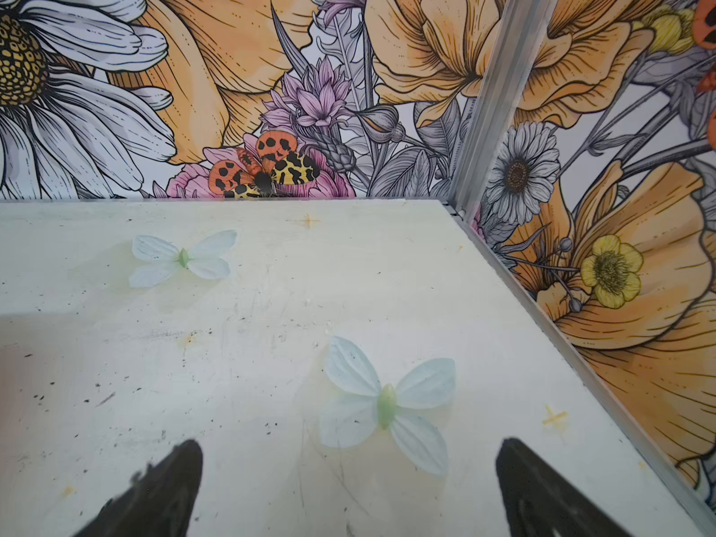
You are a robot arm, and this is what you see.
Operator: Quick check: how far is the point at (44, 338) from the point at (626, 457) (inches)? Return JSON.
Robot: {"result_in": 16.8}
Operator: Quick check: how far is the point at (633, 87) from the point at (426, 28) (inches)? Return JSON.
Robot: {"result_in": 8.5}
Operator: Quick check: how far is the point at (455, 464) from the point at (641, 89) (inches)? Return JSON.
Robot: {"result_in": 12.8}
Operator: From the camera's point of view, is the point at (626, 457) or the point at (641, 89) farther away? Return JSON.
Robot: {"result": "point at (641, 89)"}
Operator: between the point at (455, 464) and the point at (426, 28) which is further from camera
Return JSON.
Robot: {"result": "point at (426, 28)"}
Operator: For this photo, is the point at (633, 87) or the point at (44, 338) closer to the camera? Return JSON.
Robot: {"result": "point at (44, 338)"}
Operator: How far is the point at (118, 73) from me, looking through this camera (inches)? Return JSON.
Robot: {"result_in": 12.9}
